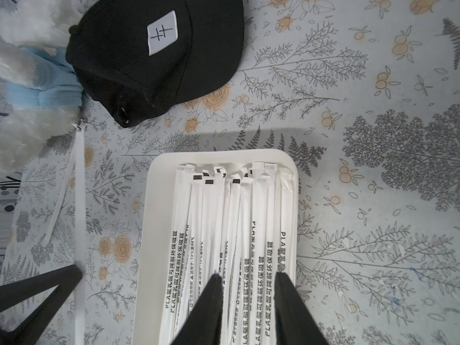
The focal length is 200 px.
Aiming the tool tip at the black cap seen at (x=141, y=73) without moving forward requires 13.9 centimeters to the left and 8.2 centimeters up.
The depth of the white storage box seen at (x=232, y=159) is 22.9 centimeters.
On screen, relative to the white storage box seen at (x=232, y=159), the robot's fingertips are lower.
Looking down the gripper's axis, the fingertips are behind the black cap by 21.4 centimeters.
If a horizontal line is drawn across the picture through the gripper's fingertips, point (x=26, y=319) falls below it.
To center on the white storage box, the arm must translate left.
